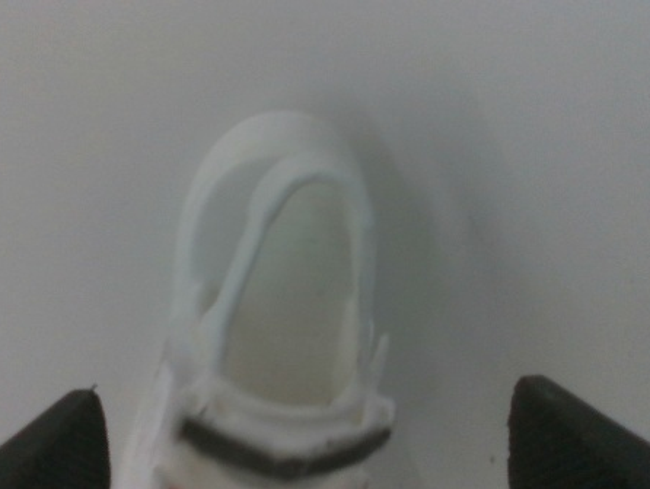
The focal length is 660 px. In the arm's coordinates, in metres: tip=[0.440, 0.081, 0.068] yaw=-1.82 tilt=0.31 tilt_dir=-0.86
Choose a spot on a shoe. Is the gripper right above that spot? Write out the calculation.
Shoe: at (276, 351)
Going straight down, the gripper lands at: (271, 351)
Error right in the image ≈ 0.001 m
Error up in the image ≈ 0.000 m
Image right, in the arm's axes = (cos(yaw), sin(yaw)) = (cos(-1.82), sin(-1.82)) = (-0.247, -0.969)
Image up, in the arm's axes = (-sin(yaw), cos(yaw)) = (0.969, -0.247)
Move = error right * image right + error up * image up = 0.001 * (-0.247, -0.969) + 0.000 * (0.969, -0.247) = (0.000, -0.001) m
New position = tip + move = (0.440, 0.081) + (0.000, -0.001) = (0.440, 0.080) m
Length of the move = sqrt(0.000^2 + (-0.001)^2) = 0.001 m
Lined up (within 0.02 m)? 0.001 < 0.02, so yes
